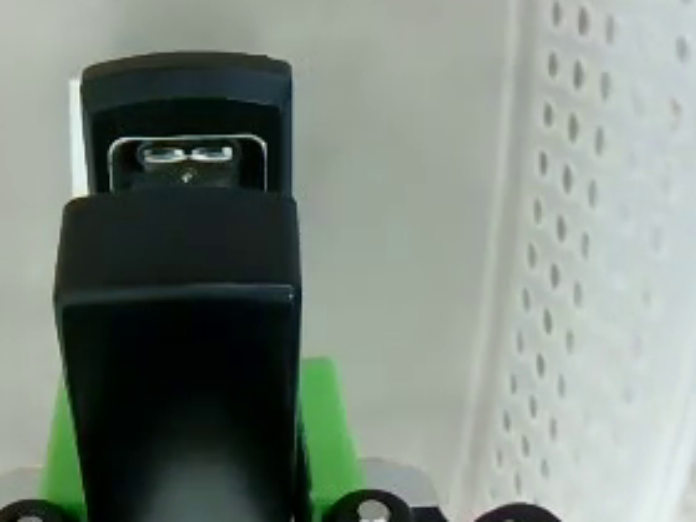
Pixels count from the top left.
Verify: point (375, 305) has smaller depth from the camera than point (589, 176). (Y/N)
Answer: N
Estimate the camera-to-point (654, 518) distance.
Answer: roughly 19 centimetres
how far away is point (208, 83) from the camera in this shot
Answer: roughly 12 centimetres
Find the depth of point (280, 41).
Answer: roughly 20 centimetres
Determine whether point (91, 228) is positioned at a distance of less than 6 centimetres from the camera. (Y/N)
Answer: N
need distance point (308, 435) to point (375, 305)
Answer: roughly 11 centimetres
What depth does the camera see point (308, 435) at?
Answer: roughly 13 centimetres
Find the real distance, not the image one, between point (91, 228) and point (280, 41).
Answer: roughly 12 centimetres
